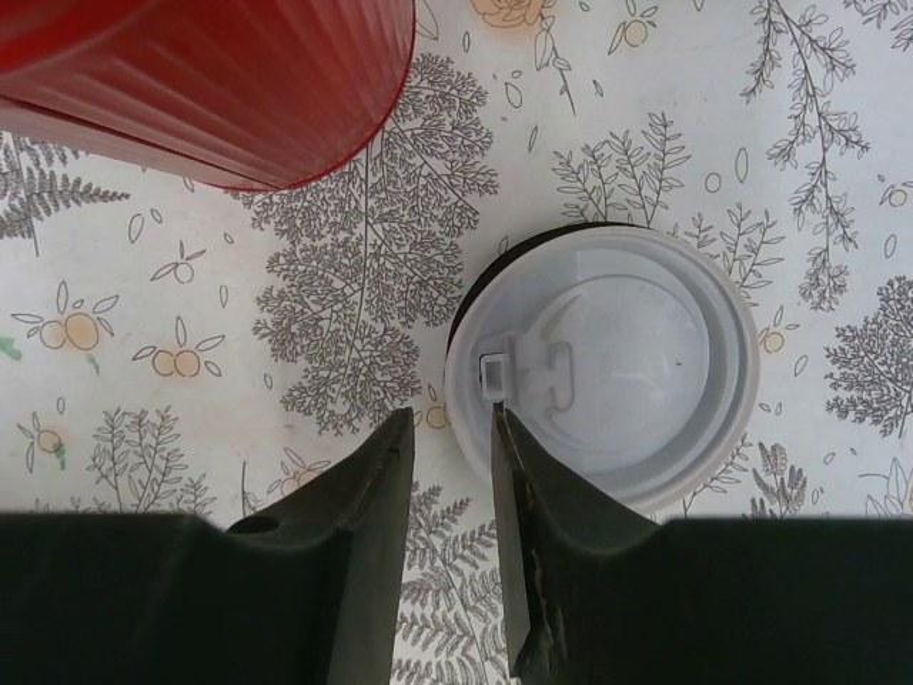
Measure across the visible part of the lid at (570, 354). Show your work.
Actual size ≈ 9.5 cm
Opposite edges: (453, 331), (755, 392)
Size in pixels = √((755 − 453)² + (392 − 331)²) = 308 px
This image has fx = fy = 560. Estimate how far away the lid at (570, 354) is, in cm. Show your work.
Distance from the camera = focal length × actual size ÷ size in pixels = 560 × 9.5 ÷ 308 = 17.3 cm
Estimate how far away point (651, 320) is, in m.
0.173
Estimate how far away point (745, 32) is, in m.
0.182
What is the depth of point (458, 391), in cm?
17.0
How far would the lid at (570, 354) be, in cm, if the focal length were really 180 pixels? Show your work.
Distance from the camera = focal length × actual size ÷ size in pixels = 180 × 9.5 ÷ 308 = 5.6 cm
